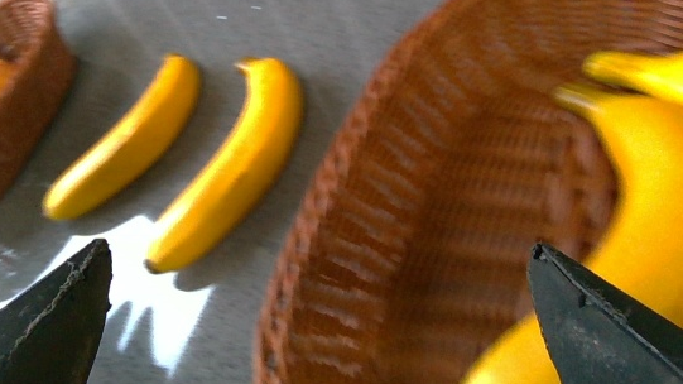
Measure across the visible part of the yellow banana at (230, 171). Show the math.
Actual span ≈ 16.5 cm
Opposite edges: (181, 268), (285, 66)
Span in pixels = √((285 - 181)² + (268 - 66)²) = 227 px
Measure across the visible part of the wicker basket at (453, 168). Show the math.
Actual span ≈ 13.4 cm
Opposite edges: (345, 123), (587, 251)
Span in pixels = √((587 - 345)² + (251 - 123)²) = 274 px
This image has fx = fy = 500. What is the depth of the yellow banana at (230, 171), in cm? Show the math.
Distance = focal length × actual span / span in pixels = 500 × 16.5 / 227 = 36.3 cm
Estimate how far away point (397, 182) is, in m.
0.285
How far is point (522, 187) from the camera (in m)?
0.270
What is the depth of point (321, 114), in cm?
38.1
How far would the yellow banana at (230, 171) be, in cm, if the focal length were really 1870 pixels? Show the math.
Distance = focal length × actual span / span in pixels = 1870 × 16.5 / 227 = 135.9 cm
